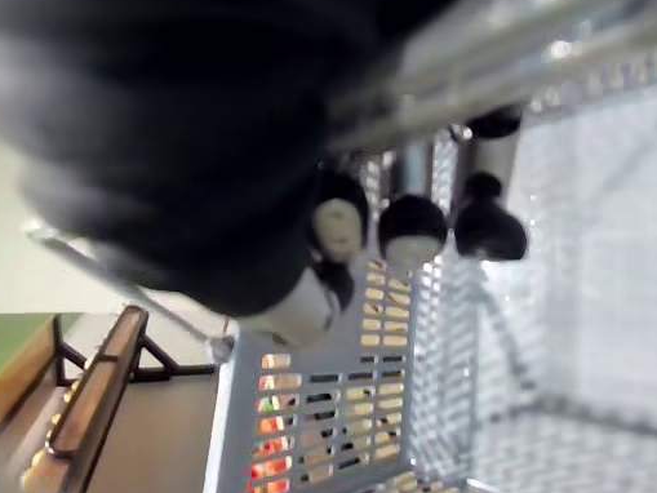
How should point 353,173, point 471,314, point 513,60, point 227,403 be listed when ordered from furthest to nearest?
point 471,314 → point 227,403 → point 353,173 → point 513,60

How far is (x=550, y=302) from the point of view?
0.264m

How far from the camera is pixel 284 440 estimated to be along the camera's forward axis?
241 millimetres

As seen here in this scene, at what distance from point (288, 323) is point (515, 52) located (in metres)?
0.069

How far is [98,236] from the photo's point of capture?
0.063 m

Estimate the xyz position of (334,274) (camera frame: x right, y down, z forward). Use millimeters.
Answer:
(2, 8, 109)

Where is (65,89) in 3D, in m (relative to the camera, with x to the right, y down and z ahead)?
(-0.031, -0.018, 0.048)

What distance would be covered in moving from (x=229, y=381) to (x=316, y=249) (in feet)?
0.491

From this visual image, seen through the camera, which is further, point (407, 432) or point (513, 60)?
point (407, 432)

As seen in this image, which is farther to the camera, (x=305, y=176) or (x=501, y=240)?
(x=501, y=240)

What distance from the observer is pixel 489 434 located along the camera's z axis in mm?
278

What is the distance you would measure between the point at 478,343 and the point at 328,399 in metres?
0.123

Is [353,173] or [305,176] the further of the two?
[353,173]

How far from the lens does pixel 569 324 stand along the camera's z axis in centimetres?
25.5

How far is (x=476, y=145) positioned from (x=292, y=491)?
0.228 metres

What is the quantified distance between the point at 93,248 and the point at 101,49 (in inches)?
1.35

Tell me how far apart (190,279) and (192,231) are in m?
0.011

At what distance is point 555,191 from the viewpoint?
0.878 feet

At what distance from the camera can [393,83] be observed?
6.6cm

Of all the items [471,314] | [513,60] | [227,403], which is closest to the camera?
[513,60]

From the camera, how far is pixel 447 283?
31.9cm

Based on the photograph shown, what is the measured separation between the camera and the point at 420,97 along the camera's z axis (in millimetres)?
66

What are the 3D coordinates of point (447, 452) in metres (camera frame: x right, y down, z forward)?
(0.093, 0.162, 0.295)
